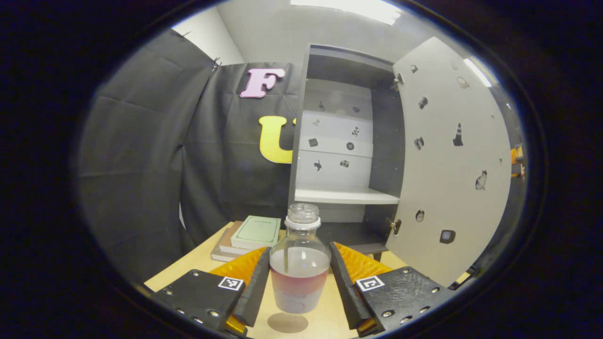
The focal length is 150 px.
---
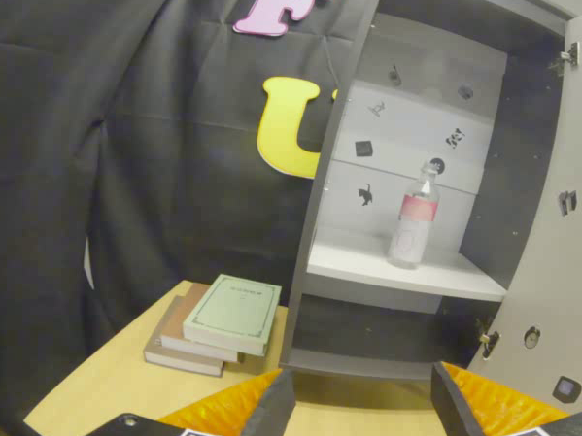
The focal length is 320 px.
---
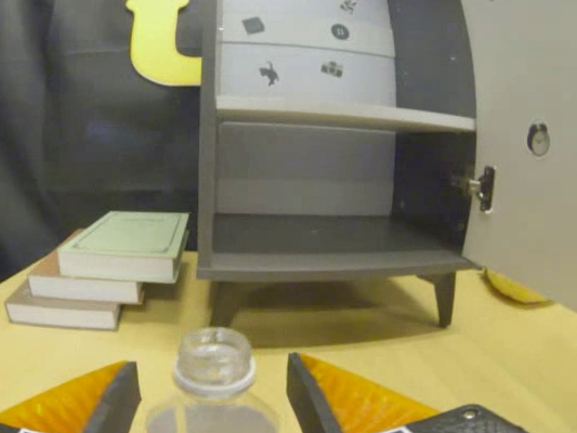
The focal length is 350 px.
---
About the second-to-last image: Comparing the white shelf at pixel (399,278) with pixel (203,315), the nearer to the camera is the white shelf at pixel (399,278).
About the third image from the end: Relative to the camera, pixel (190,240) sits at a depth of 32.0 inches.
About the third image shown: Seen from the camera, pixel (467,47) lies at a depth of 17.4 inches.
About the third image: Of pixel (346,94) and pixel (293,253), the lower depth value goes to pixel (293,253).
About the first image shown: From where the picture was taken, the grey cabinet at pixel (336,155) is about 29.7 inches away.
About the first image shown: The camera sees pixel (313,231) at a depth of 4.6 inches.
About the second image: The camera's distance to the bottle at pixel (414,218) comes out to 21.1 inches.
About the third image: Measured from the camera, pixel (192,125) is 33.3 inches away.
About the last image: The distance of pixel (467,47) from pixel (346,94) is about 12.6 inches.
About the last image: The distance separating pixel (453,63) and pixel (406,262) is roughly 15.0 inches.
